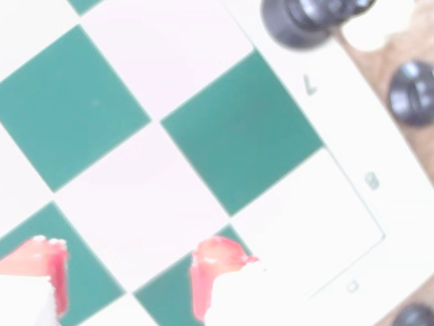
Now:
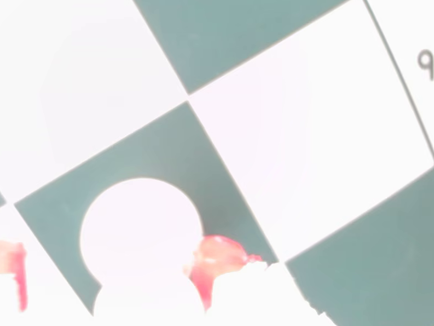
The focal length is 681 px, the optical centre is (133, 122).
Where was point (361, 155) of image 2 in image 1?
[197, 46]
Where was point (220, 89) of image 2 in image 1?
[99, 13]
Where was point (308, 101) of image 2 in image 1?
[155, 15]
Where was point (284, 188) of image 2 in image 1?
[149, 71]
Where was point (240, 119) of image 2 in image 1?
[113, 30]
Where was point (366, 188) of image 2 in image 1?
[206, 68]
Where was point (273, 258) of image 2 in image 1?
[150, 120]
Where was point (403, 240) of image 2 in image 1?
[242, 103]
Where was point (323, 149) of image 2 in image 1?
[170, 44]
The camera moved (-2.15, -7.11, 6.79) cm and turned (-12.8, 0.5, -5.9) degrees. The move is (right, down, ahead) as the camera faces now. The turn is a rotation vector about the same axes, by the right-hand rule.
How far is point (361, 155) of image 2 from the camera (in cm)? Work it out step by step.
In image 1: (197, 46)
Lens distortion: too large to triangulate
Depth by eye ≈ 12.3 cm
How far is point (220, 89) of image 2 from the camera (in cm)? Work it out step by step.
In image 1: (99, 13)
Lens distortion: small
Without the rotation = (99, 13) rotated by (12.8, -0.5, 5.9) degrees = (111, -155)
Shift in y = -155 - 89 = -244 px
Pixels from centre = -155 - 122 = -277 px
Depth = (focal length · move down - pixels from centre · move ahead) / shift = (681 · (-7.11) - (-277) · 6.79) / (-244) = (-4841.91 - (-1880.83)) / (-244) = -2961.08 / (-244) = 12.1 cm
